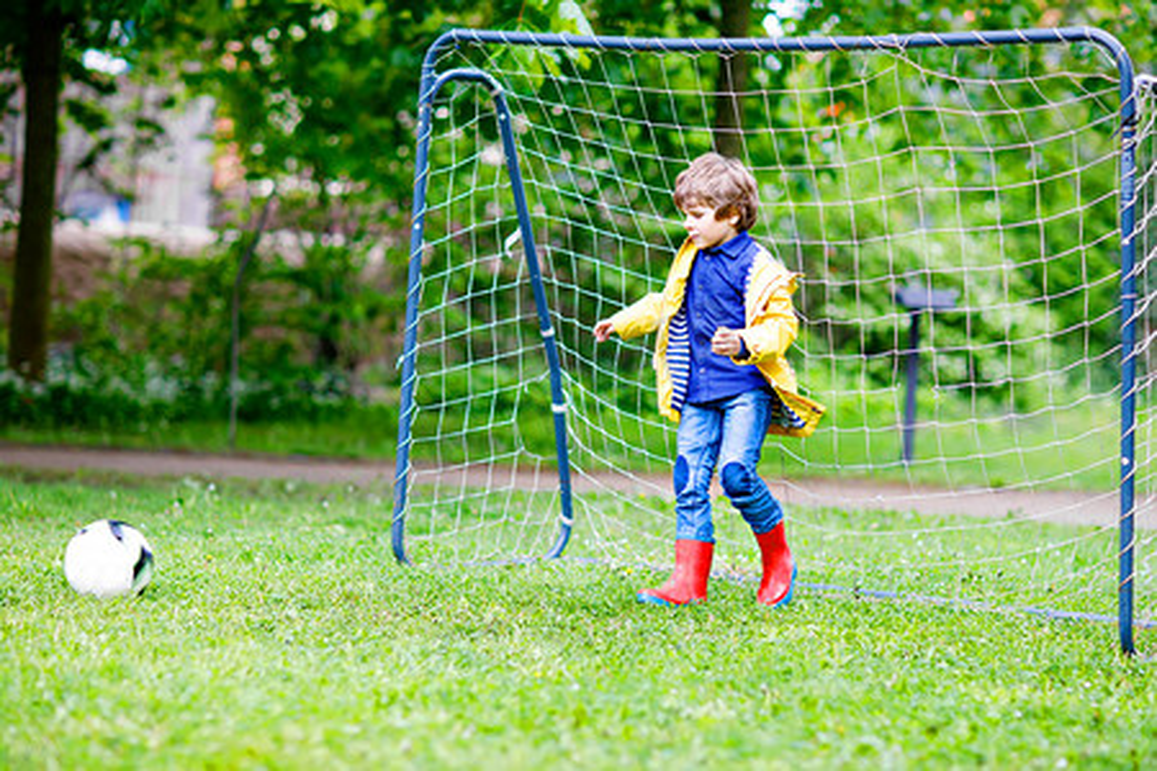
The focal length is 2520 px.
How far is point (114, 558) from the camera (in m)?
8.375
